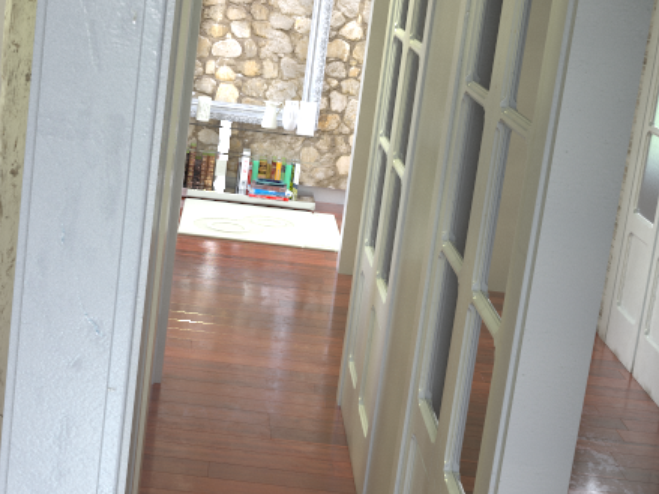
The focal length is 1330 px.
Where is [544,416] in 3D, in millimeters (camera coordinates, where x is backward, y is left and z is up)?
(-2666, -417, -331)

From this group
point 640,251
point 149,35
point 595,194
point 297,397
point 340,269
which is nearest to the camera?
point 149,35

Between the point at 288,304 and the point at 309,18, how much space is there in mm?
3111

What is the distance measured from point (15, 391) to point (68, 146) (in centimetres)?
26

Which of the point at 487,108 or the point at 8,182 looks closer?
the point at 487,108

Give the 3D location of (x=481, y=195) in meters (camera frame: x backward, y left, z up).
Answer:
(-3.19, -0.36, 0.12)

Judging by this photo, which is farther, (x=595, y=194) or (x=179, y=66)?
(x=179, y=66)

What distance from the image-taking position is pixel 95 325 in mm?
1327

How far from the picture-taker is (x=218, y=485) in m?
4.79

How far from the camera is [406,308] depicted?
4.18 meters

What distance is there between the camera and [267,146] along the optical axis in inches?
386

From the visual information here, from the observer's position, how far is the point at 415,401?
3.82m

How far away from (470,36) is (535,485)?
1346 mm

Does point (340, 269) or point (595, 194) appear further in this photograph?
point (340, 269)

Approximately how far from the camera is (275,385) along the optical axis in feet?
19.4

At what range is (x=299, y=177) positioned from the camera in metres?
9.88

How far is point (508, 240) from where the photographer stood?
314 inches

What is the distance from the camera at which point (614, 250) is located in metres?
7.27

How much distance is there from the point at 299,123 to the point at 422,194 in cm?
537

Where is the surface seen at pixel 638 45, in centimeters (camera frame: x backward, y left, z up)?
(-250, -57, 37)

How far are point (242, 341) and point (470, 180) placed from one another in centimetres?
286

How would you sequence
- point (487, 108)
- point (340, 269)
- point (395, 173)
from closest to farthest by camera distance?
point (487, 108) → point (395, 173) → point (340, 269)

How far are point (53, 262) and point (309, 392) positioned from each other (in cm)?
461
